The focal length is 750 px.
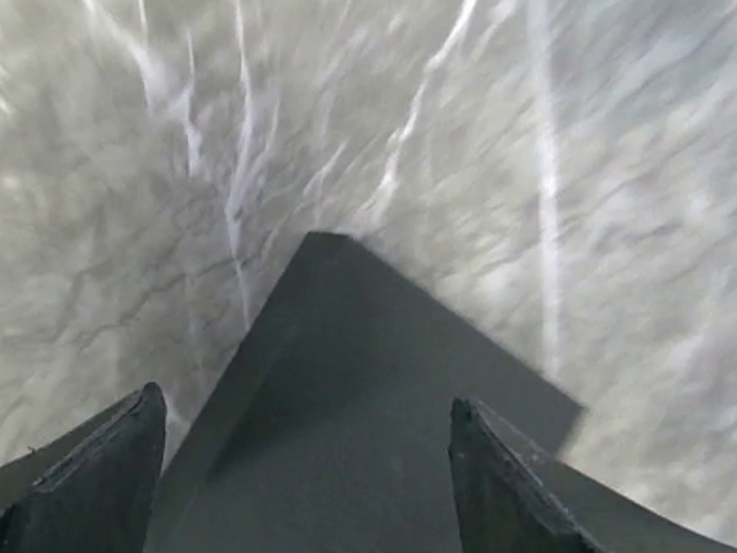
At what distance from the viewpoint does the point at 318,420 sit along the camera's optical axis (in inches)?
7.37

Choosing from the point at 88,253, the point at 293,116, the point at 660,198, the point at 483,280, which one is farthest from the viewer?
the point at 660,198

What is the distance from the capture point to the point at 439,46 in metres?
0.224

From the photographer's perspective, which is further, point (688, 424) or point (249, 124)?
point (688, 424)

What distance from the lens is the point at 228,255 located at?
199mm

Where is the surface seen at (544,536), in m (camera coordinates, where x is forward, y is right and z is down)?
(0.085, 0.020, 0.030)

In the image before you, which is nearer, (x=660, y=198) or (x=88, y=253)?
(x=88, y=253)

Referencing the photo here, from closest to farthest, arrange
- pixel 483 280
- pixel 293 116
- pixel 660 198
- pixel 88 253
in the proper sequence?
pixel 88 253 < pixel 293 116 < pixel 483 280 < pixel 660 198

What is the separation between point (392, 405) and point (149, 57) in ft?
0.355

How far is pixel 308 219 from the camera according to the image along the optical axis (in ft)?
0.686

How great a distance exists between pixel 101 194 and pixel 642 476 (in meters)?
0.217

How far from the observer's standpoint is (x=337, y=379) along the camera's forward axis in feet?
0.618

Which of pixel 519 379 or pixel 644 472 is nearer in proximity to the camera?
pixel 519 379

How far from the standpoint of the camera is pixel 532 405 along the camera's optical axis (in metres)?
0.219

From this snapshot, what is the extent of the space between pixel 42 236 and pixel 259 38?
7.6 cm

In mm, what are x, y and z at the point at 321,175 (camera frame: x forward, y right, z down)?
(210, -13, -28)

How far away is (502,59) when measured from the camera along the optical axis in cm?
23.4

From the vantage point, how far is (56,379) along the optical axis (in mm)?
181

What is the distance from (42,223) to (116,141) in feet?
0.089

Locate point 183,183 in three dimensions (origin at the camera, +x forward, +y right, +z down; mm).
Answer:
(192, -48, -24)

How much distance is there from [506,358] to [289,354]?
6.7 cm

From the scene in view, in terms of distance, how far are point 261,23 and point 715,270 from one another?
0.632 ft

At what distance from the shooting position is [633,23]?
0.257 metres
